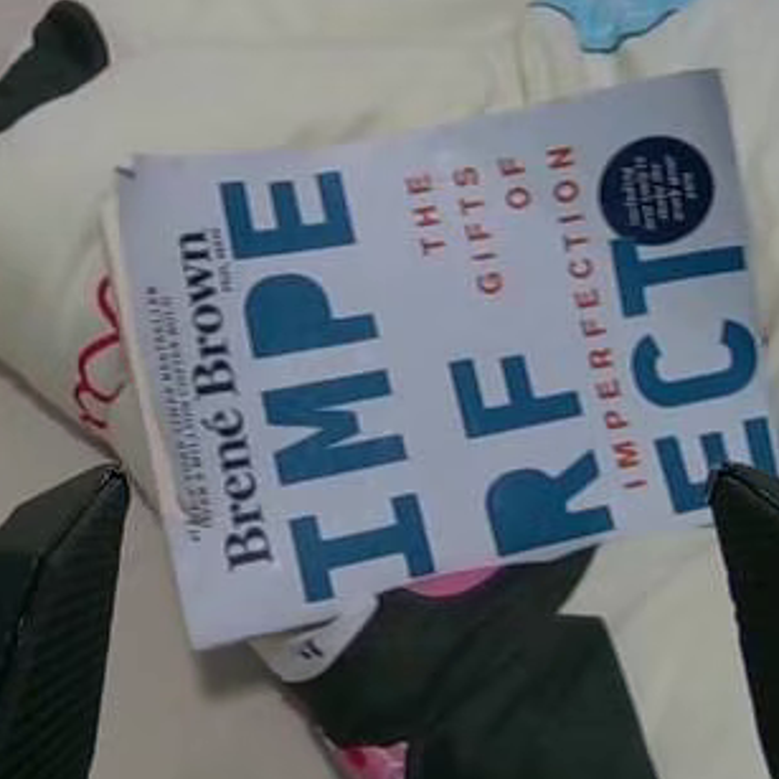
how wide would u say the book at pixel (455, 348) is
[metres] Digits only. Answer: 0.193
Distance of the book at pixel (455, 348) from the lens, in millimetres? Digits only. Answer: 321
